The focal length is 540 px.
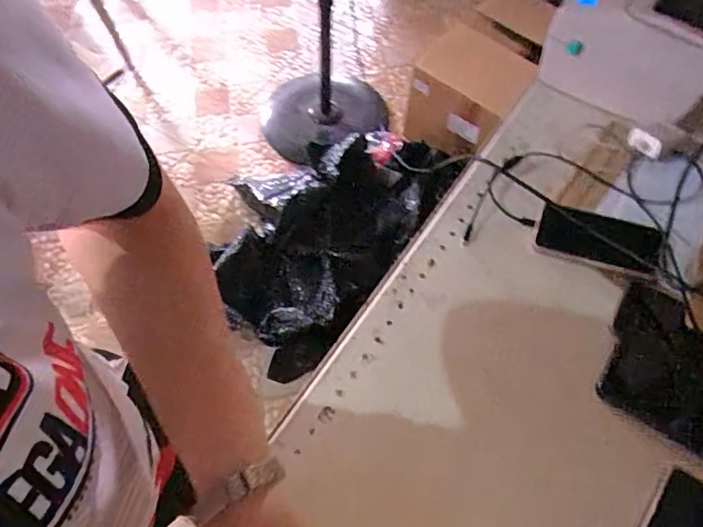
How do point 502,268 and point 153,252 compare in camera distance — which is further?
point 502,268

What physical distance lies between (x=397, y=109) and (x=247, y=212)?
67.8 centimetres

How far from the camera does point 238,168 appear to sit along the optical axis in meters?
1.771

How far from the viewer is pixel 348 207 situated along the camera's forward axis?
149.6 cm

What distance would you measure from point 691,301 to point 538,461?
0.260 metres

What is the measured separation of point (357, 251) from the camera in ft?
4.867

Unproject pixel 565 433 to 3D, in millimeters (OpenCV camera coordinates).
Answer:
(225, 179, 563)

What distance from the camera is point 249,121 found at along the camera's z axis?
6.211ft

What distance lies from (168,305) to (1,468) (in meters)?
0.174

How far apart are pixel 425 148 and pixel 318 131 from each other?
1.437ft

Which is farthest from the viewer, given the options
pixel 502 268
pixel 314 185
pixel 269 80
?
pixel 269 80

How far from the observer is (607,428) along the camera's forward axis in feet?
1.841

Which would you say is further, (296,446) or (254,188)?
(254,188)

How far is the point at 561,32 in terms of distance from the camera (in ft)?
2.511

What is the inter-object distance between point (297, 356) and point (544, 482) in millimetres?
859

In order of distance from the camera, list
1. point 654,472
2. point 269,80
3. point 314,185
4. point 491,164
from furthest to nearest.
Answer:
point 269,80, point 314,185, point 491,164, point 654,472

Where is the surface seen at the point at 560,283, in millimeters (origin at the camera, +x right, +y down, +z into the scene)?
(257, 25, 659)

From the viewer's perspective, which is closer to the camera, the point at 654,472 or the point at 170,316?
the point at 170,316

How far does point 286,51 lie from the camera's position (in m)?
2.071

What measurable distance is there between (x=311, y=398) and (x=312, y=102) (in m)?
1.465

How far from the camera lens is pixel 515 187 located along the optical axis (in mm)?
728

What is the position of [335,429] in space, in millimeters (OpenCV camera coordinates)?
(-17, 175, 565)

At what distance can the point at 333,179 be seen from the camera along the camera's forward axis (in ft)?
4.876
